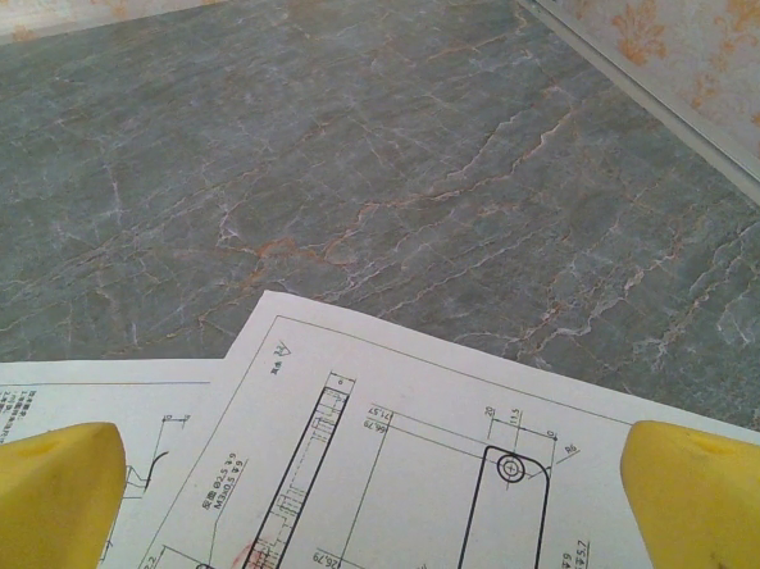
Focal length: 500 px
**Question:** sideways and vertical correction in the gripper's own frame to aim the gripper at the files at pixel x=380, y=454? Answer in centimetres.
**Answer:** right by 0.2, down by 5.1

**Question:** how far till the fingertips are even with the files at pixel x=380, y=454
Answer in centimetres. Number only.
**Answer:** 4.5

